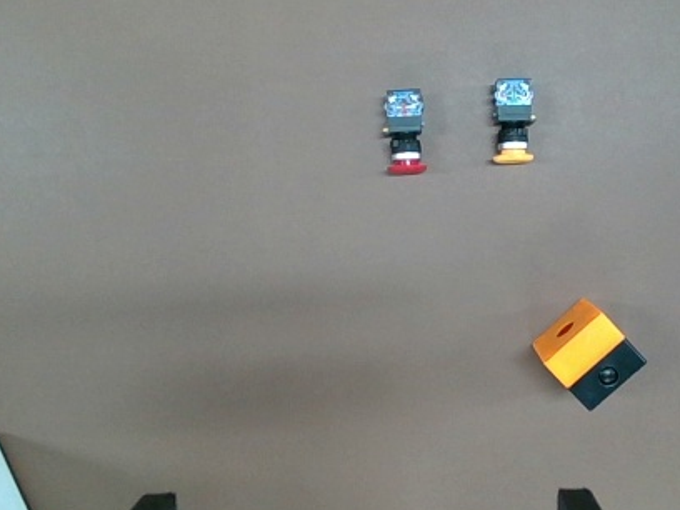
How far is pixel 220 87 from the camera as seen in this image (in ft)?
2.16

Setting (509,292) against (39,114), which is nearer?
(509,292)

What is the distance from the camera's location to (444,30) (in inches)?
24.55

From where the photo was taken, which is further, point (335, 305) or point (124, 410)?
point (124, 410)

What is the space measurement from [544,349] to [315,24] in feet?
1.27

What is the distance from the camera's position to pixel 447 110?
2.075 feet

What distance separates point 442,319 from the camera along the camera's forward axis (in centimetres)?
65.8

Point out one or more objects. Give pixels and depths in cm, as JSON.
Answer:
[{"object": "yellow-capped button", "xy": [512, 120], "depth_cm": 60.5}, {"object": "red-capped button", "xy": [405, 134], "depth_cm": 62.0}]

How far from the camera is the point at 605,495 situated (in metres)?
0.66

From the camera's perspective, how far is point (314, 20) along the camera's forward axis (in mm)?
639

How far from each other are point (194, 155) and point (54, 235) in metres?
0.17

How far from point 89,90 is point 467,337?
457 mm

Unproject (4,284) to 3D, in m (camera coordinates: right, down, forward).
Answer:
(-0.350, 0.031, 0.714)

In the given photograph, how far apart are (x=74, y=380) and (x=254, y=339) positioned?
0.661ft

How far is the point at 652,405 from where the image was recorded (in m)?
0.64

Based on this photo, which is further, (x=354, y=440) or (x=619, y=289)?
(x=354, y=440)

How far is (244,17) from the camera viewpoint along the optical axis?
648mm

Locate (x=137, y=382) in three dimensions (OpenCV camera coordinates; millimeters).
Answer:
(-213, 136, 709)
